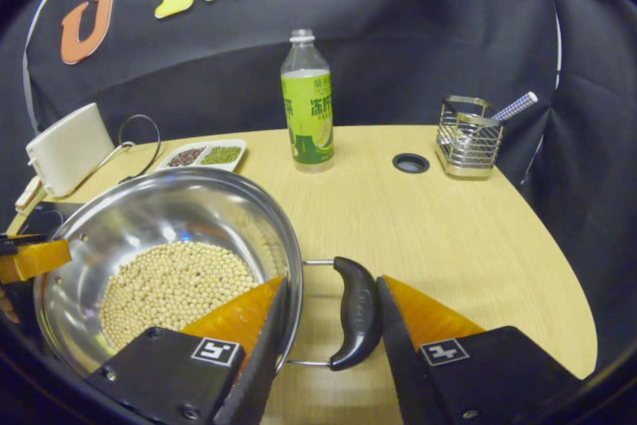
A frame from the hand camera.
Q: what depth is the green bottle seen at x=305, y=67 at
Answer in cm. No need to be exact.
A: 27 cm.
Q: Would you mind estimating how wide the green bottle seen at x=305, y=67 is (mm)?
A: 59 mm.
